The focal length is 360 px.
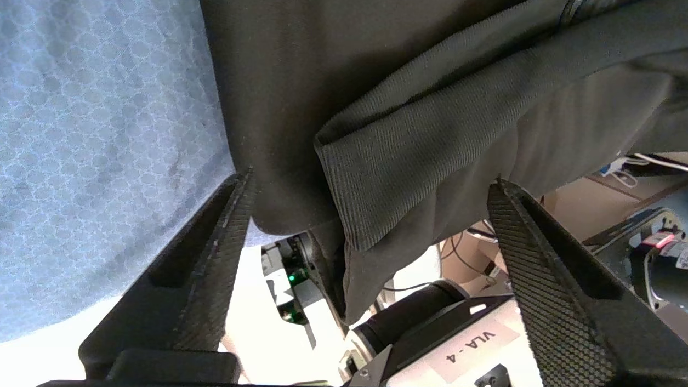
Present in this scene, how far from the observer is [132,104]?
16.6cm

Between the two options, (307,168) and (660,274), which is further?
(660,274)

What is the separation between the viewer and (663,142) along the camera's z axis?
1.340 ft

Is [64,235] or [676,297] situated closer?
[64,235]

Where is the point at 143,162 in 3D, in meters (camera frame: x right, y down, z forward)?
(-0.102, -0.016, 0.181)

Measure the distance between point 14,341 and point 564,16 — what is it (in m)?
0.410

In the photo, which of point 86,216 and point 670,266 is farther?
point 670,266

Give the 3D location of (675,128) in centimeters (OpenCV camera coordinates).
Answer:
(36.6, -7.2, 39.2)

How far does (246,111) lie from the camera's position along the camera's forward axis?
0.166m

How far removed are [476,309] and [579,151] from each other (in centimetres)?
21.4

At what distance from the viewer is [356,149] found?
18.9cm

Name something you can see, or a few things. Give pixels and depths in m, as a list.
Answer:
- hoodie [409,160]: 0.207 m

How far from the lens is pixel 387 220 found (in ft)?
0.654

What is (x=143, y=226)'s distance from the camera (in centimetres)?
20.0

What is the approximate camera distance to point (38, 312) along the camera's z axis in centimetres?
20.0

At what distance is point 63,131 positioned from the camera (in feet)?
0.519

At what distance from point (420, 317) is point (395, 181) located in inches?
13.48

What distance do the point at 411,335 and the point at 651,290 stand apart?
34.3 cm
